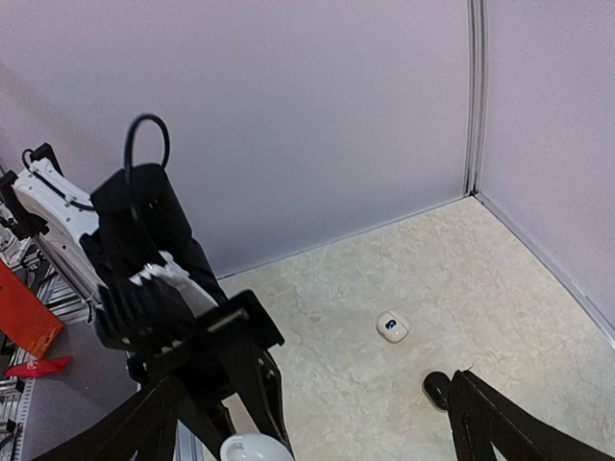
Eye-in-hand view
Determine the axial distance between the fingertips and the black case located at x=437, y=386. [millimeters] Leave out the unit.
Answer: 217
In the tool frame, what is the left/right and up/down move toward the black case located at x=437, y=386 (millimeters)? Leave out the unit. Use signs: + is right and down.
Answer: 187, 294
